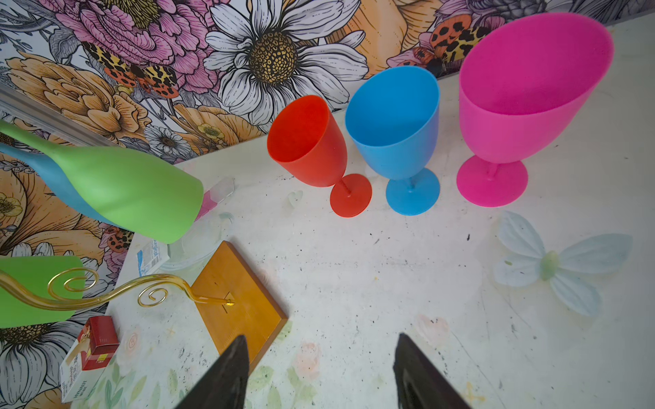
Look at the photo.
does the gripper need to shift left to line up with the fabric butterfly @ (x=526, y=261) -> no
How much more must the gripper move forward for its fingers to be level with the fabric butterfly @ (x=526, y=261)? I need it in inches. A rough figure will do. -> 6 inches
